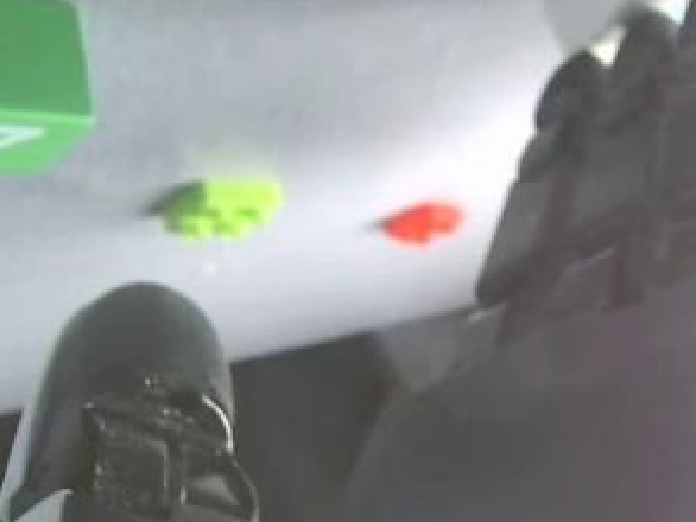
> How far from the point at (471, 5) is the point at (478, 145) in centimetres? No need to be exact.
Roughly 16 centimetres in a straight line.
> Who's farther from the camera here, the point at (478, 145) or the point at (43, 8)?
The point at (478, 145).
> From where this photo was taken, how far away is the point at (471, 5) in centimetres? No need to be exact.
Roughly 26 centimetres from the viewpoint.
